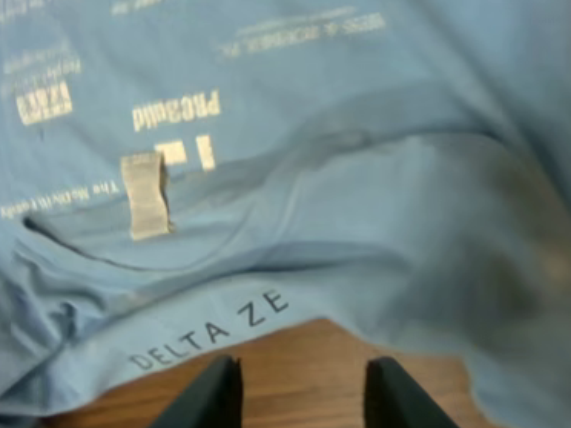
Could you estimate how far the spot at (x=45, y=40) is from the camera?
about 29.1 centimetres
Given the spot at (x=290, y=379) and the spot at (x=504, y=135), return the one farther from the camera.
the spot at (x=290, y=379)
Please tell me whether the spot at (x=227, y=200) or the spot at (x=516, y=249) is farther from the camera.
the spot at (x=227, y=200)
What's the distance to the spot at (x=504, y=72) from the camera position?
about 21.6 centimetres
